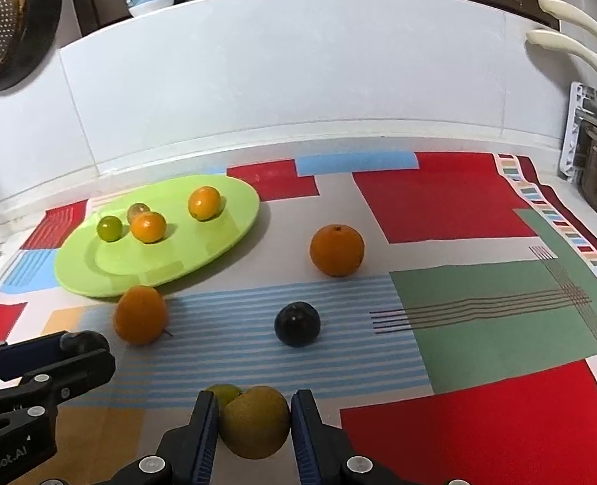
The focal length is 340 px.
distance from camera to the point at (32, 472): 4.8 inches.
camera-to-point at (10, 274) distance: 11.7 inches.
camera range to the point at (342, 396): 6.7 inches.
